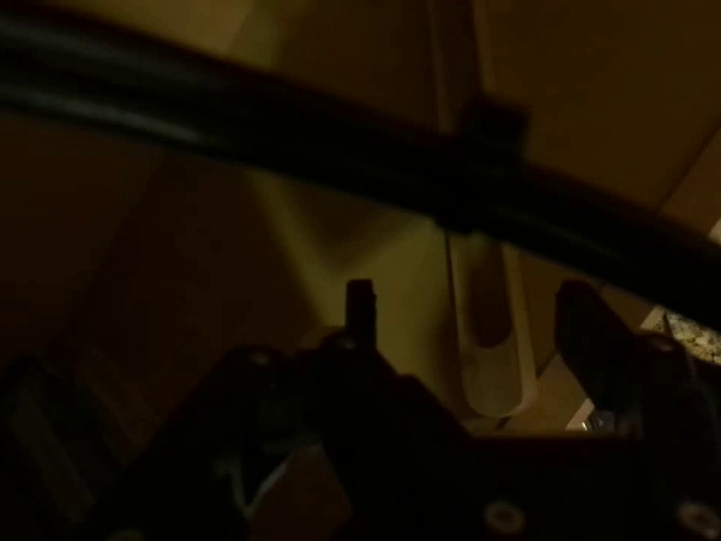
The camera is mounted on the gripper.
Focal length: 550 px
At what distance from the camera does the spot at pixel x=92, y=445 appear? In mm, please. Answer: 282 millimetres.
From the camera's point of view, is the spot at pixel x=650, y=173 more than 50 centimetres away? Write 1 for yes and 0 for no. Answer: 0
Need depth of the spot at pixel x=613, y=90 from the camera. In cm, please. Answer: Estimated at 23.0 centimetres.
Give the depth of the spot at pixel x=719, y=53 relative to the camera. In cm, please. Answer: Roughly 21.0 centimetres from the viewpoint.
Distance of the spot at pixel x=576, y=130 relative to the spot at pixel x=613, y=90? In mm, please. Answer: Somewhere around 21 millimetres.
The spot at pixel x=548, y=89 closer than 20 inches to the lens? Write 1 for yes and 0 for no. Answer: 1
